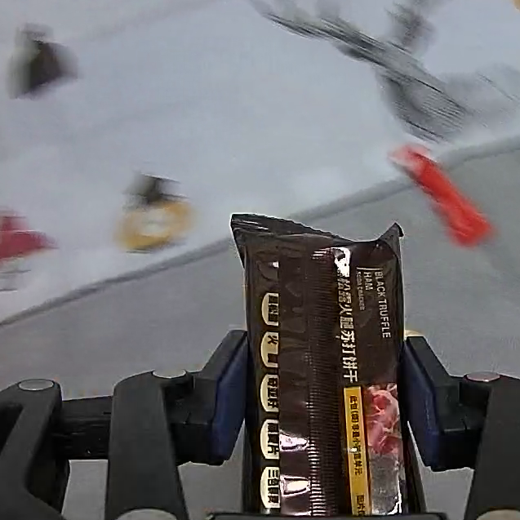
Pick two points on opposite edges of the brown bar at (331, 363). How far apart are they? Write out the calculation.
True size ≈ 3.0 cm
Endpoints: (254, 367), (399, 360)
Size in pixels = √((399 − 254)² + (367 − 360)²) = 145 px
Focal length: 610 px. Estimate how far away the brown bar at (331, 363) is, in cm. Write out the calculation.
Distance from the camera = focal length × true size ÷ size in pixels = 610 × 3.0 ÷ 145 = 12.6 cm
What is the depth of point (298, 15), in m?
0.516
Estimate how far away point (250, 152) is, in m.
0.488
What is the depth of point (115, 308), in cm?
41.1
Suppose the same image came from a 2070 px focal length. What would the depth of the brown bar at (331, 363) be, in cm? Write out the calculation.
Distance from the camera = focal length × true size ÷ size in pixels = 2070 × 3.0 ÷ 145 = 42.8 cm
